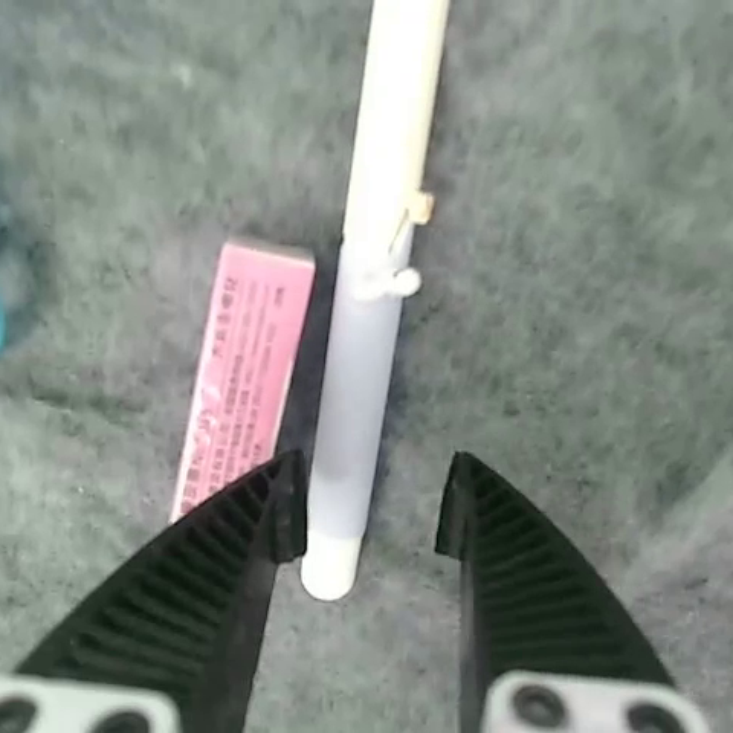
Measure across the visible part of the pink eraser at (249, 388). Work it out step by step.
Actual span ≈ 1.6 cm
Endpoints: (195, 378), (285, 395)
Span in the image = √((285 - 195)² + (395 - 378)²) = 92 px
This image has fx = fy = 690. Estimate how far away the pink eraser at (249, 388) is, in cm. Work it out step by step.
Distance = focal length × actual span / span in the image = 690 × 1.6 / 92 = 12.0 cm
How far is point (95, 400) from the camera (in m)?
0.134
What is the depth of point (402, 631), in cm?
14.8
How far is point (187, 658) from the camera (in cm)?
8.1
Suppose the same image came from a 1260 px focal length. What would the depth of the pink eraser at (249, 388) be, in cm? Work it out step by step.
Distance = focal length × actual span / span in the image = 1260 × 1.6 / 92 = 21.9 cm
